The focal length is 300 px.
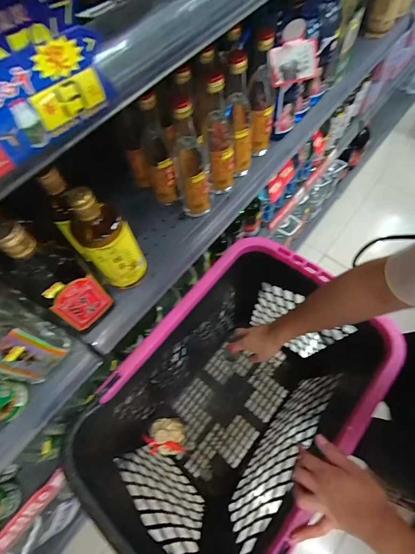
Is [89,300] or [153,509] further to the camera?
[153,509]

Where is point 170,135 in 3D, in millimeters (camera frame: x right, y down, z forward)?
(-59, -225, 471)

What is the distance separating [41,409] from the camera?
46.7cm

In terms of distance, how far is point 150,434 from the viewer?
2.403 feet

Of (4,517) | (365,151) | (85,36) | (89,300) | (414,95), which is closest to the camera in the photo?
(85,36)

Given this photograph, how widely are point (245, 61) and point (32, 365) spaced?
0.517m

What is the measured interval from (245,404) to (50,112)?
88.3 cm

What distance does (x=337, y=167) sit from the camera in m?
1.237

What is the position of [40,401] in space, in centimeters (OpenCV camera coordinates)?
(-25.8, 19.2, 45.9)

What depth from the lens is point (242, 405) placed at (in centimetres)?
89.9

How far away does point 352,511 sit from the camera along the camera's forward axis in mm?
392

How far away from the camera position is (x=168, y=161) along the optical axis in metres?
0.502

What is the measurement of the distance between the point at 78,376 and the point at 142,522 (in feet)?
0.900

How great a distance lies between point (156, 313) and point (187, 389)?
0.348m

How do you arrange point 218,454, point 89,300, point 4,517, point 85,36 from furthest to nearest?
1. point 218,454
2. point 4,517
3. point 89,300
4. point 85,36

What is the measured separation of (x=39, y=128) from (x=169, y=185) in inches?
13.45

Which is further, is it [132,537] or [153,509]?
[153,509]

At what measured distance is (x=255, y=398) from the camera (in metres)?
0.905

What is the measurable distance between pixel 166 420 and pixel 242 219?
54.6 cm

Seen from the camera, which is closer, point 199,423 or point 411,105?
point 199,423

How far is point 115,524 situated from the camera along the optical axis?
447mm

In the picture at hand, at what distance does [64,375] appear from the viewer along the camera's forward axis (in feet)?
1.520

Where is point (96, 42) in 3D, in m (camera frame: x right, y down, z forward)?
(-0.080, -0.169, 0.214)
